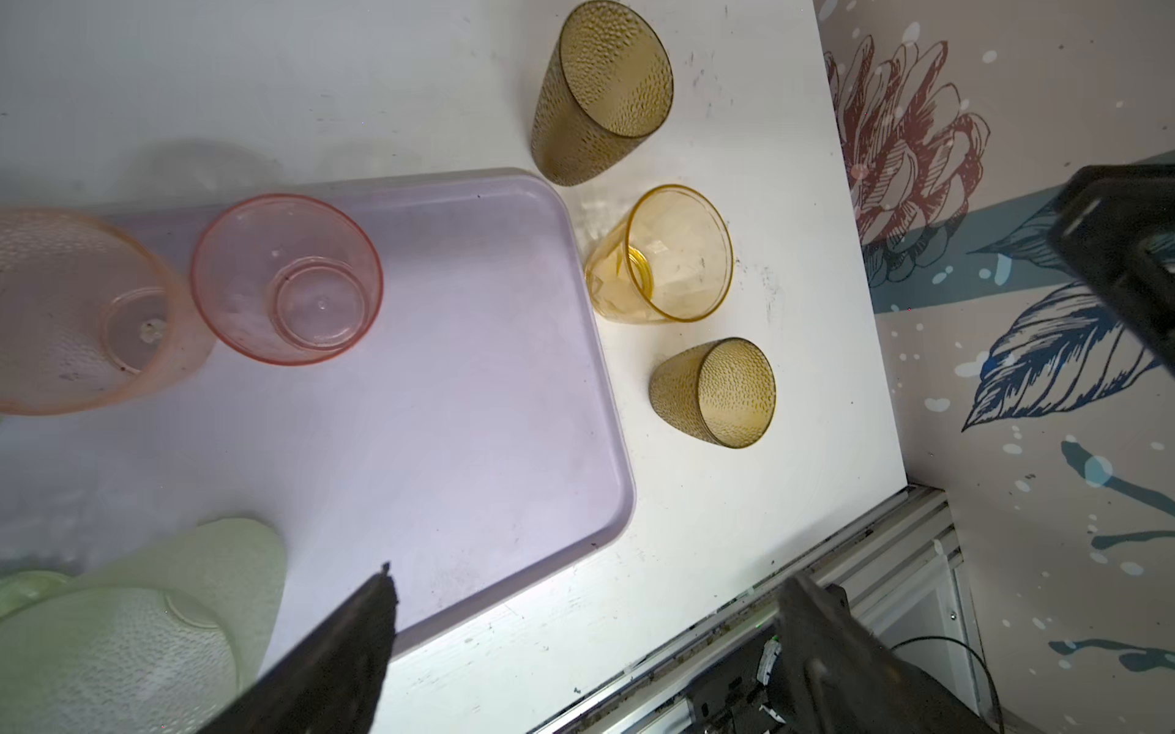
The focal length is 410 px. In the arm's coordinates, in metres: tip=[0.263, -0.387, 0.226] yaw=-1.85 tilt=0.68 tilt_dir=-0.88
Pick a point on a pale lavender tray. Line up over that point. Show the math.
Pale lavender tray: pixel (434, 452)
Spot straight below the gripper: (453, 463)
Offset right in the image ≈ -0.012 m
Offset up in the image ≈ 0.008 m
Image right, in the arm's axes = (cos(yaw), sin(yaw)) = (cos(-1.85), sin(-1.85)) = (-0.276, -0.961)
Image up, in the arm's axes = (-sin(yaw), cos(yaw)) = (0.961, -0.276)
Move = offset right × image right + offset up × image up = -0.012 × (-0.276, -0.961) + 0.008 × (0.961, -0.276) = (0.011, 0.009) m
Goal = tip + move = (0.263, -0.387) + (0.011, 0.009) = (0.274, -0.378) m
Distance to move = √(0.011² + 0.009²) = 0.014 m
Lined up before moving (within 0.02 m)? 0.014 < 0.02, so yes
